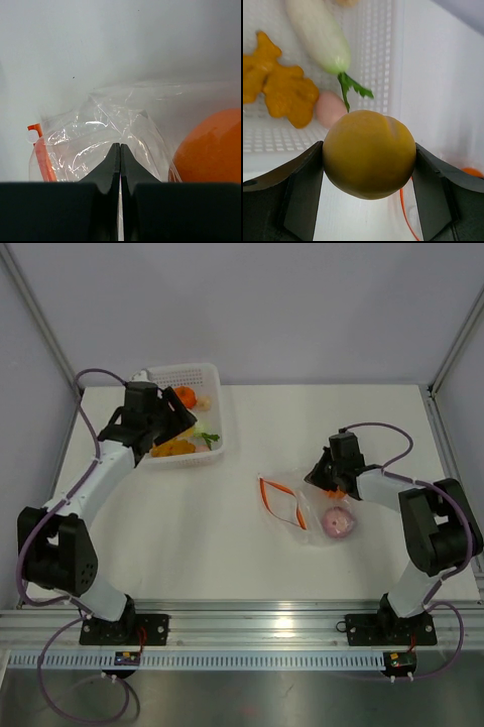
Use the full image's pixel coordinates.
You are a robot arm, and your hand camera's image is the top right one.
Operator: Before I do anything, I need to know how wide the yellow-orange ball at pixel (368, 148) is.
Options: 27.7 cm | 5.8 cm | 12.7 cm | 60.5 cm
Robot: 5.8 cm
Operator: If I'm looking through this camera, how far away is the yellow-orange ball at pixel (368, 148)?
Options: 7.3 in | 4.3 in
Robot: 4.3 in
